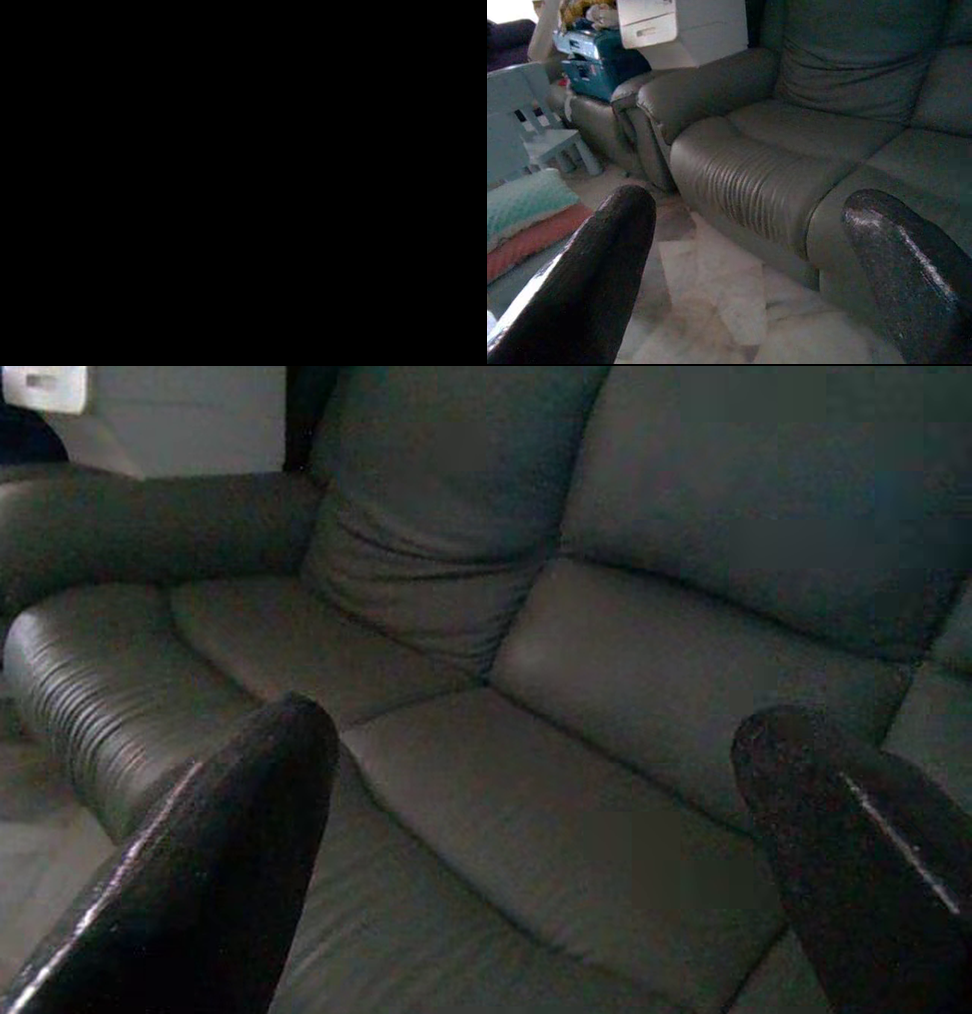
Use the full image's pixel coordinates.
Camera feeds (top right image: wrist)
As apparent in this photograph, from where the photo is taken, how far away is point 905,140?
2.749ft

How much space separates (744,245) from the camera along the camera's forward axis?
42.24 inches

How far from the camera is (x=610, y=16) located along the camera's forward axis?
1288mm

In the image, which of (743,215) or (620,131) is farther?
(620,131)

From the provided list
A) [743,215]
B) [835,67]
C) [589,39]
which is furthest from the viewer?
[589,39]

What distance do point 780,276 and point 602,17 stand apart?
125.9 centimetres

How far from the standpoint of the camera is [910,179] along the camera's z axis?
68.1cm

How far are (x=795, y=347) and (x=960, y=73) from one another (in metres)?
0.876

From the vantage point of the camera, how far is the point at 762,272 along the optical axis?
1.046 metres

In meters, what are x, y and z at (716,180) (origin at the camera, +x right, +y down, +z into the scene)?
(-0.040, -0.005, 0.833)

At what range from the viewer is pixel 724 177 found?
81.7 cm

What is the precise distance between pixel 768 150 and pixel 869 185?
0.281m

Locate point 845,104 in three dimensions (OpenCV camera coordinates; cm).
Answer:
(36.4, -24.5, 97.9)

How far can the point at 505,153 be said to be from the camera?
0.974 metres

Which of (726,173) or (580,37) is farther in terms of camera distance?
(580,37)

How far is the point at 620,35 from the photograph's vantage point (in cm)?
123.0
